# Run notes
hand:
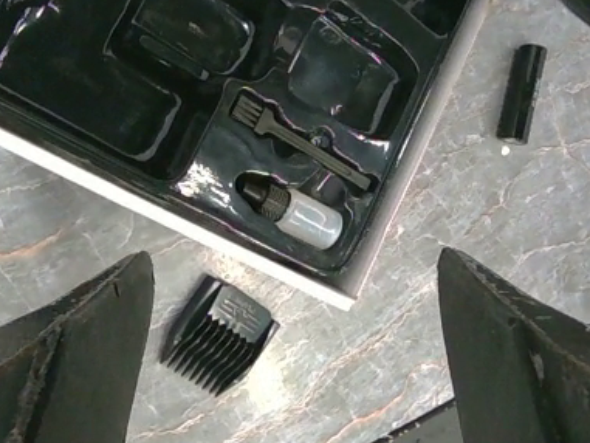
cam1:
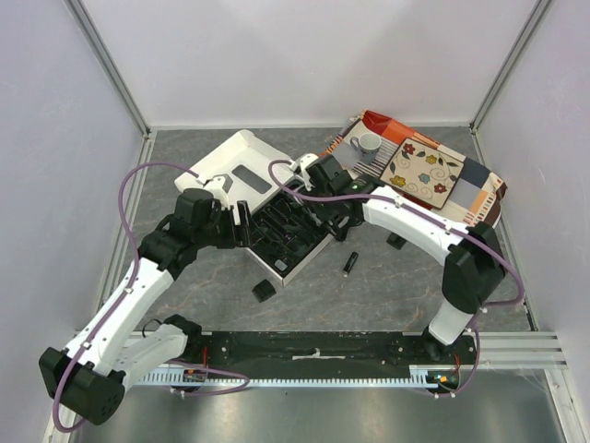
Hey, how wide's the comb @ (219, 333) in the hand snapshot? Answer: 0.048 m.
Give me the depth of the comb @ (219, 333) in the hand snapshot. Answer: 0.316 m.
